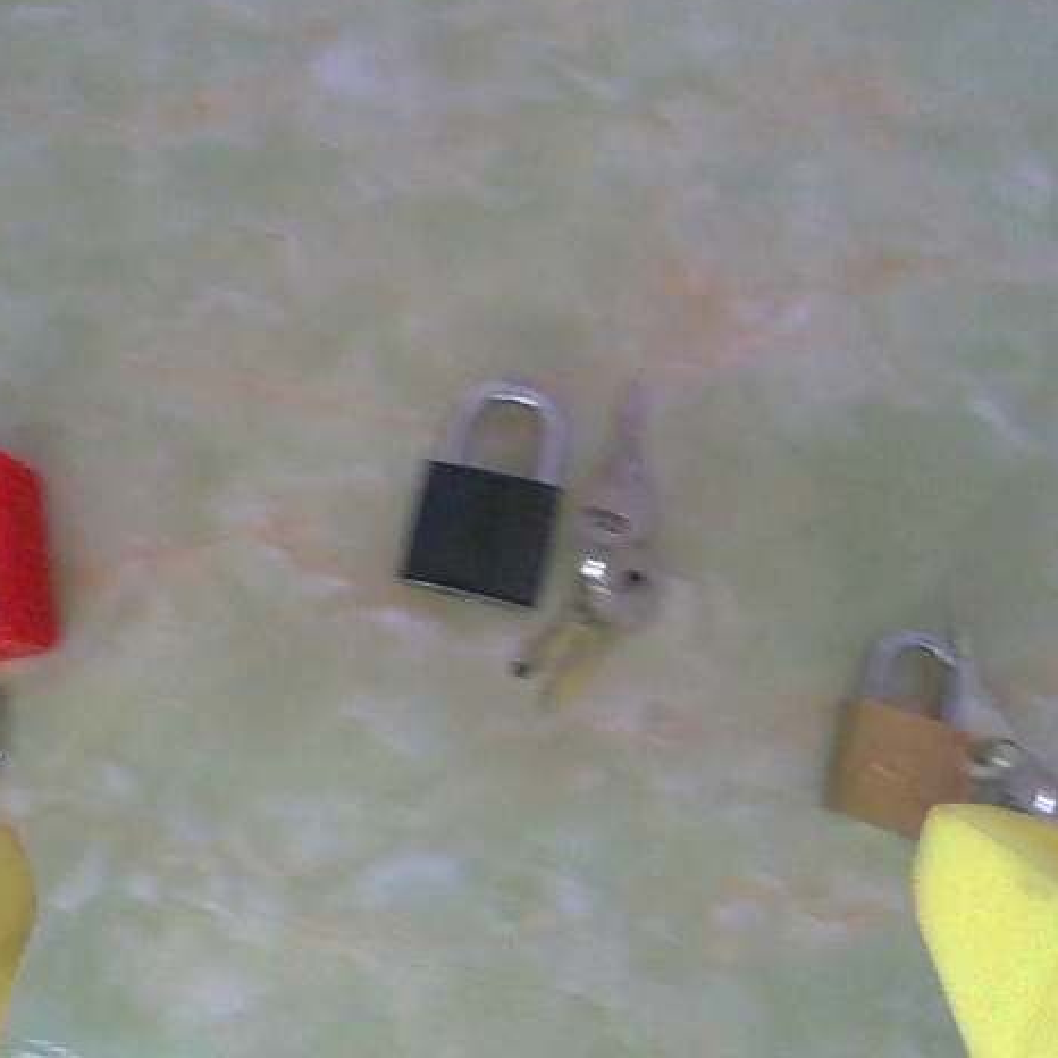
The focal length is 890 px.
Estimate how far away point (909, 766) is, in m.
0.182
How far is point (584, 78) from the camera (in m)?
0.231
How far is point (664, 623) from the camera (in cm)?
19.9
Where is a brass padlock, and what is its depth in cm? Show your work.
Pixel: (897, 757)
Opposite edges: (890, 829), (936, 637)
Size in the image = sqrt((936 - 890)**2 + (829 - 637)**2) = 197 px
Physical size ~ 4.2 cm
Distance from the camera = focal length * physical size / size in the image = 890 * 4.2 / 197 = 19.0 cm
